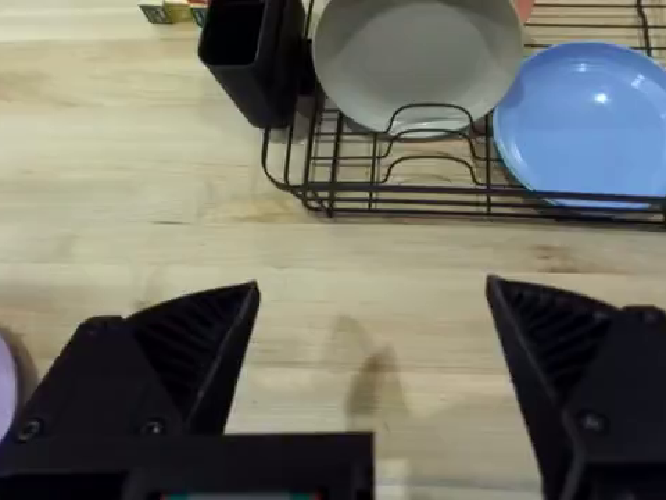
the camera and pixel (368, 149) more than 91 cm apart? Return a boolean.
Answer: false
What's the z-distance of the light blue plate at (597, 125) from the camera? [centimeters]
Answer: 45.9 cm or so.
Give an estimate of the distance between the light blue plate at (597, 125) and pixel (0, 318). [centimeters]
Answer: Estimated: 59.5 cm.
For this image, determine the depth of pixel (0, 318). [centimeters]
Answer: 50.7 cm or so.
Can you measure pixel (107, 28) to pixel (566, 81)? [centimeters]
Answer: Approximately 51.9 cm.
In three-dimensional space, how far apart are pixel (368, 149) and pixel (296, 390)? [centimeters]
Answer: Roughly 24.4 cm in a straight line.
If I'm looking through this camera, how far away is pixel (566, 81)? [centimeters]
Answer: About 47.2 cm from the camera.
